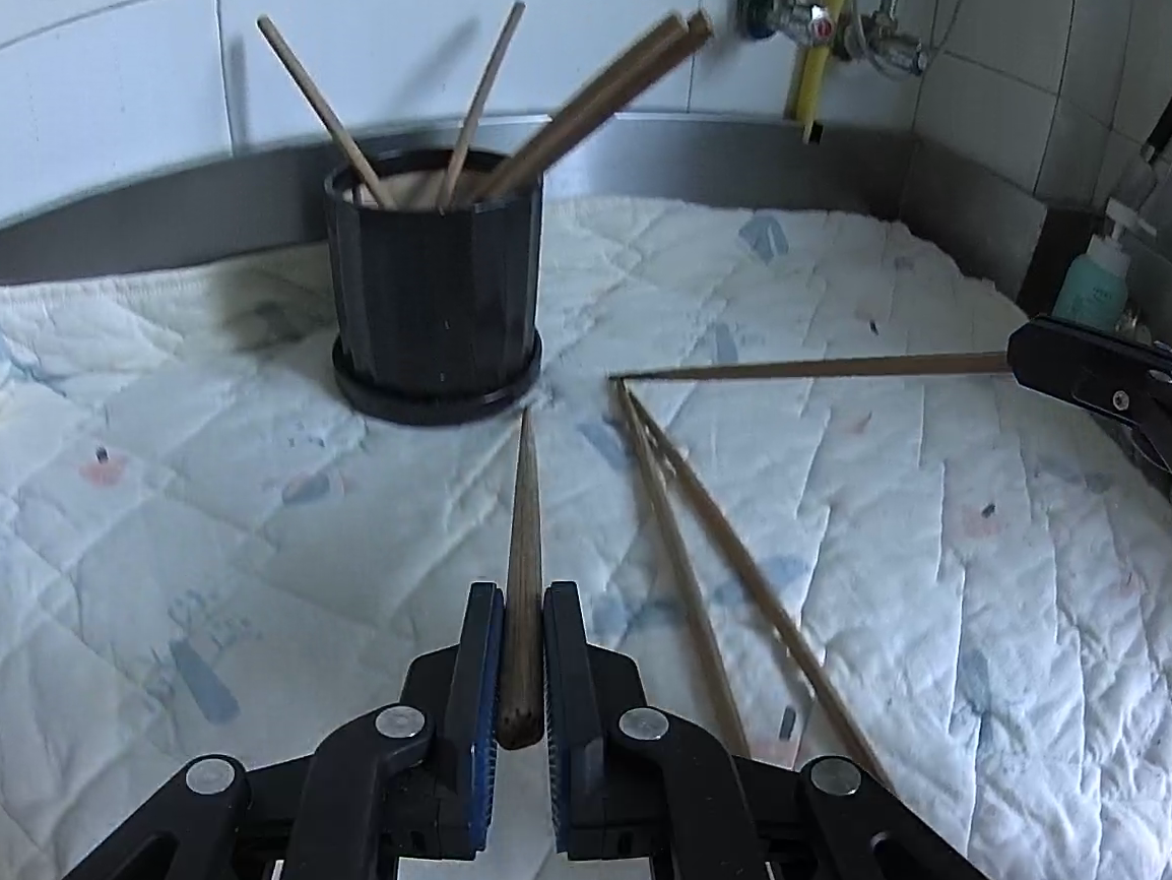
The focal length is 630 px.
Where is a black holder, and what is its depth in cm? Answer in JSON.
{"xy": [434, 292], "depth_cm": 26.7}
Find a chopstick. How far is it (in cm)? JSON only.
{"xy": [270, 30], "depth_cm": 26.3}
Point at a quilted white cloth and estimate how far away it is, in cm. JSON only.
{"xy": [163, 554], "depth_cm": 23.3}
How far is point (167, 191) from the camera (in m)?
0.294
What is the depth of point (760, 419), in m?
0.319
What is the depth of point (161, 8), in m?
0.244
